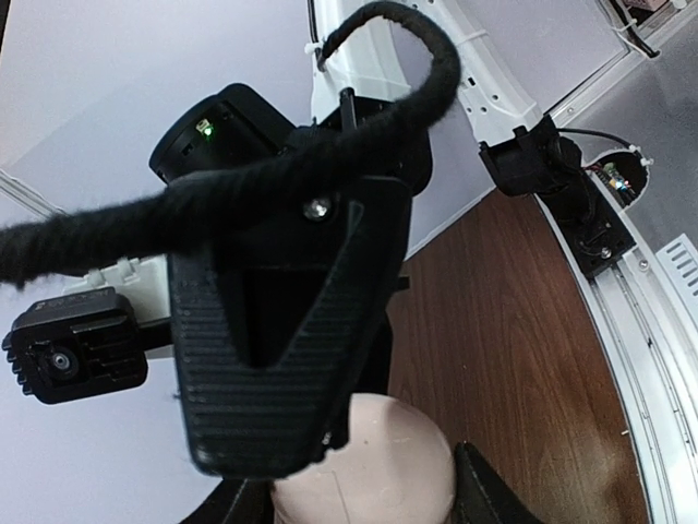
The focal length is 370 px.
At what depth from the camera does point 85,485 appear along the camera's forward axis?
18.87 inches

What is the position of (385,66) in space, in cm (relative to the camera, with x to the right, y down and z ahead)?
(1.8, -13.7, 21.6)

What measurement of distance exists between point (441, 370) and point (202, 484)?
1.821 feet

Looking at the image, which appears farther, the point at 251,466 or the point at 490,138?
the point at 490,138

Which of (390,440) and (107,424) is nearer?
(390,440)

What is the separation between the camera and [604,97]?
414 mm

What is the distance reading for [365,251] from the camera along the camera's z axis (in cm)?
7.3

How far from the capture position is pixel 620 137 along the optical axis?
37.0cm

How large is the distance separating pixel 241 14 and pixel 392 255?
1.799ft

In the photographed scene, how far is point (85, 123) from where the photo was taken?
54.6cm

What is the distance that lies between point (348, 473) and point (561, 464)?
0.996 ft

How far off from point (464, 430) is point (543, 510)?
0.14 metres

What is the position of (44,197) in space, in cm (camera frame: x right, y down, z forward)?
(-79.0, -19.1, 67.4)

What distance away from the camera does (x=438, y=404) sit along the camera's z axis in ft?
1.45

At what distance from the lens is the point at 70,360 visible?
3.84 inches

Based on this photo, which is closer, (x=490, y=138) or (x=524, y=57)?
(x=490, y=138)

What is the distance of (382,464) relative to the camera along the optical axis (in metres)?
0.08

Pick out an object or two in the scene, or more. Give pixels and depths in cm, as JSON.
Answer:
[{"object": "pale pink rounded charging case", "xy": [371, 448], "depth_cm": 7.7}]
